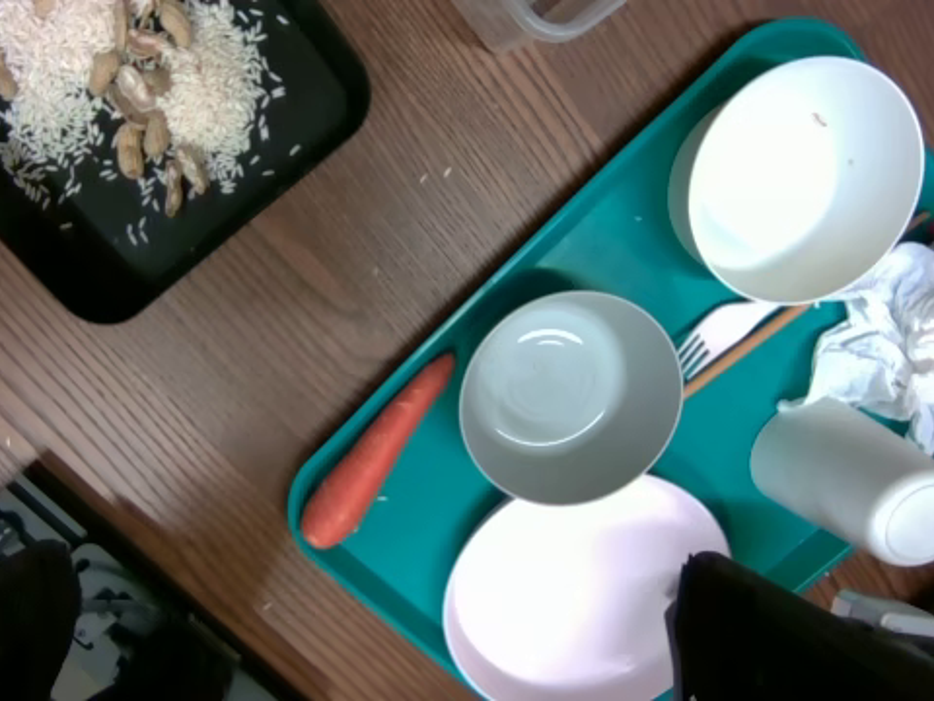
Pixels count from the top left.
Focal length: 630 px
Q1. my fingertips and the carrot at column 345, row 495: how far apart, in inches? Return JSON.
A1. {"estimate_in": 10.6}

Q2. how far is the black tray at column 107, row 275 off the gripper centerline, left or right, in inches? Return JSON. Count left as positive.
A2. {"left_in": 5.8}

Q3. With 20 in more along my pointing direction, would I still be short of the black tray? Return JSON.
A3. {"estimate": false}

